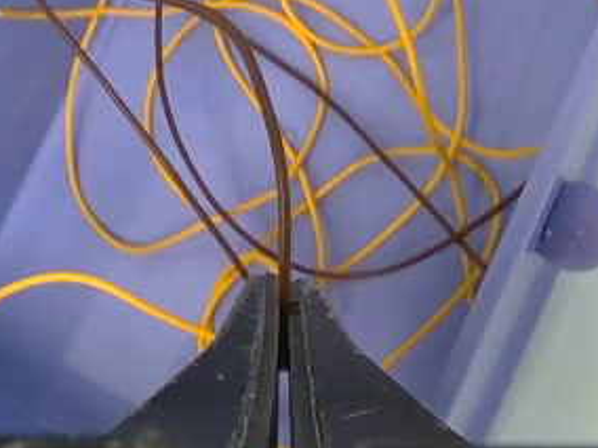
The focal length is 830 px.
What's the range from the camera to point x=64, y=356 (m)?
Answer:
Roughly 0.251 m
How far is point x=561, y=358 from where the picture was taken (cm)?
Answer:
Roughly 20.7 cm
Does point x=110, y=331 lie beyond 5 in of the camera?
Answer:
Yes
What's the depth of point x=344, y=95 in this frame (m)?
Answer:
Roughly 0.237 m
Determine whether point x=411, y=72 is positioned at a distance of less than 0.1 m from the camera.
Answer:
No
